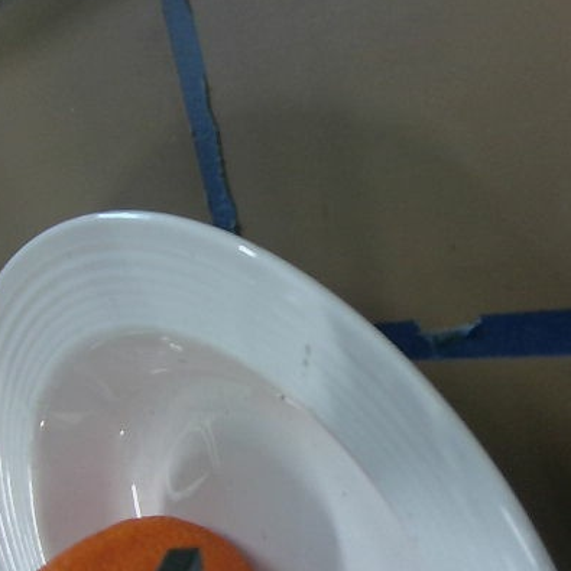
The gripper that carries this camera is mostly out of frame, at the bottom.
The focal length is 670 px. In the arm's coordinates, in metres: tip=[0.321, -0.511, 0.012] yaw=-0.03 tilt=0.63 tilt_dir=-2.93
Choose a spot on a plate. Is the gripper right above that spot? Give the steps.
Plate: at (324, 375)
Going straight down, the gripper lands at: (415, 553)
Offset right in the picture ≈ -0.008 m
Offset up in the picture ≈ 0.052 m
Picture right, in the arm's axes = (cos(yaw), sin(yaw)) = (cos(-0.03), sin(-0.03)) = (1.000, -0.030)
Picture up, in the arm's axes = (-sin(yaw), cos(yaw)) = (0.030, 1.000)
Move = offset right × picture right + offset up × picture up = -0.008 × (1.000, -0.030) + 0.052 × (0.030, 1.000) = (-0.006, 0.052) m
Target = tip + move = (0.321, -0.511) + (-0.006, 0.052) = (0.315, -0.459) m
Length of the move = √((-0.006)² + 0.052²) = 0.052 m
Lined up (within 0.02 m)? 0.052 ≥ 0.02, so no
